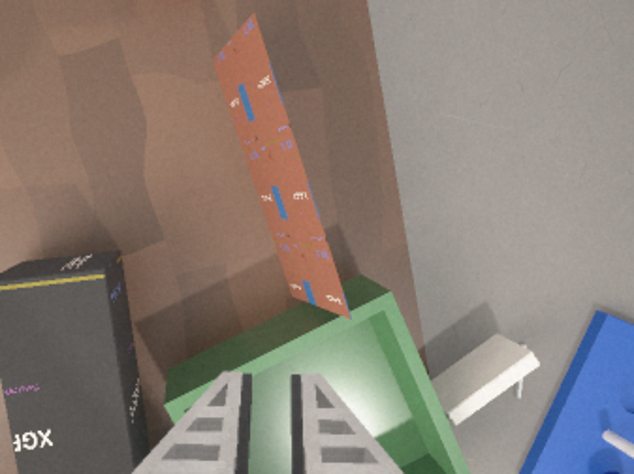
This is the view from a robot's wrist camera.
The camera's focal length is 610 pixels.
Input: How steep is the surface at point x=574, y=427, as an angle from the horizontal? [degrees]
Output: About 0°
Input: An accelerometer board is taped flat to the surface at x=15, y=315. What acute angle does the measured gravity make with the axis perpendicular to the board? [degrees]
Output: About 0°
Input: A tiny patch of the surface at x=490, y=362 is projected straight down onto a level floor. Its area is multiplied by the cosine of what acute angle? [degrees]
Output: About 90°
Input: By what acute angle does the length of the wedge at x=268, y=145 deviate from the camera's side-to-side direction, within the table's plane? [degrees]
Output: About 72°
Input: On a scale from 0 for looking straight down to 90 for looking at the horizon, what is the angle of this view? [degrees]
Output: About 13°
